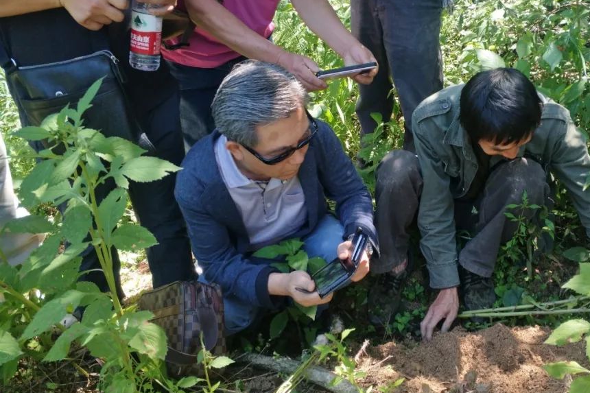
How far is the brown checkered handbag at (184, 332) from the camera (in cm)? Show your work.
Endpoints: (179, 281), (179, 377)
Real size ~ 32.5 cm
Size in pixels = 377 - 281 = 96 px
Focal length ~ 630 px
Depth = focal length * real size / size in pixels = 630 * 32.5 / 96 = 213.3 cm
